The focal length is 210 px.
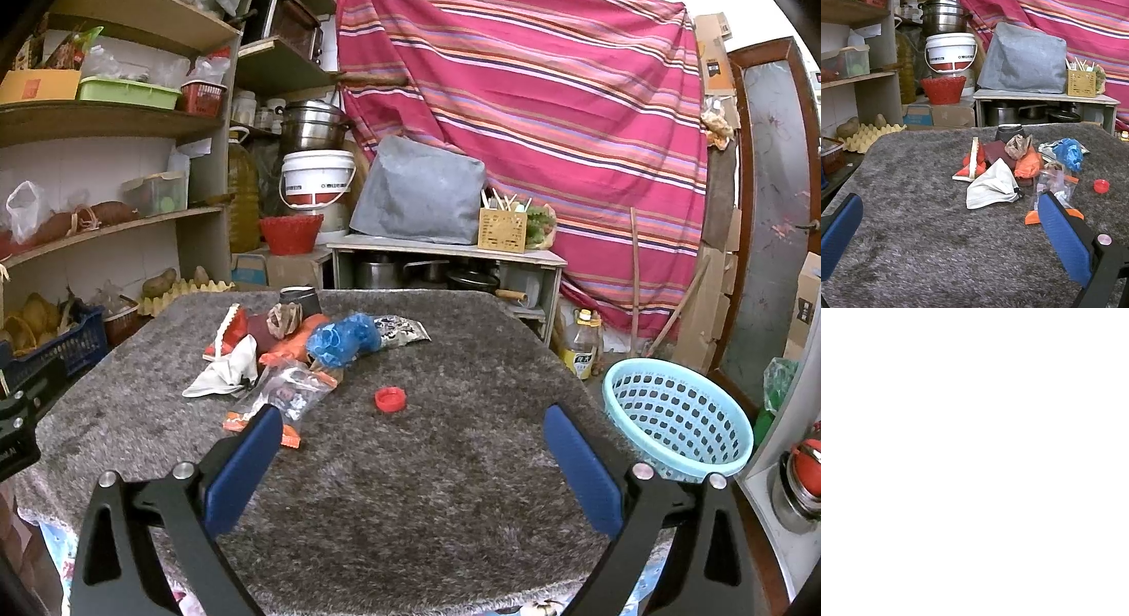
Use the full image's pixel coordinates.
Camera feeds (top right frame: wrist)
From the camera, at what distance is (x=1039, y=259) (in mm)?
228

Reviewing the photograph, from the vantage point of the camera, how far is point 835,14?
56.9 cm

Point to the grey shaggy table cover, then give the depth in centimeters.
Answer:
(935, 261), 23.3 centimeters

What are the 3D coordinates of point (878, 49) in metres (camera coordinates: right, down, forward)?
(-0.440, -0.485, 0.829)

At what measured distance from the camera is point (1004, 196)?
326mm

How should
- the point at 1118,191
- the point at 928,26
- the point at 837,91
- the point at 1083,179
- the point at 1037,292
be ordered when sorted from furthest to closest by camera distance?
the point at 928,26
the point at 837,91
the point at 1083,179
the point at 1118,191
the point at 1037,292

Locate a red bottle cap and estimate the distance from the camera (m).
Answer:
(1101,185), 0.335 m

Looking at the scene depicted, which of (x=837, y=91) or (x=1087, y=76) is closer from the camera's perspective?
(x=837, y=91)

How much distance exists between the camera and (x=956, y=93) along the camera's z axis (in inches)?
39.45

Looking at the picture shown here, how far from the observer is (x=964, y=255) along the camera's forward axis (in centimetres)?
24.2

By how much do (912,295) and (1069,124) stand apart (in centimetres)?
67.8

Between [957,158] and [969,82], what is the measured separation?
0.822 metres

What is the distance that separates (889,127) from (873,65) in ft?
1.030

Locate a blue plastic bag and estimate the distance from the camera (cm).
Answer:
(1069, 154), 32.6 cm

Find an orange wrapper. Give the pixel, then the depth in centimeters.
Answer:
(1028,166), 39.1 centimeters

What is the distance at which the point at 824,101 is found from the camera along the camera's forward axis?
0.737 m

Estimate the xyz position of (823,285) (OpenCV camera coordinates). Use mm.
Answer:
(-169, 163, 167)

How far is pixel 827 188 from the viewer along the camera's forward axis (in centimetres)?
51.5

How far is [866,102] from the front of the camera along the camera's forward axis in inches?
37.51

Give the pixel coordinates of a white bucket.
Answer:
[951,52]

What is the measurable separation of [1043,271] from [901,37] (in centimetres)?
114.1

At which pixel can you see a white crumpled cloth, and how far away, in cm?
[992, 187], 34.1 cm

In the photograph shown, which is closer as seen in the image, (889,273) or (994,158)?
(889,273)
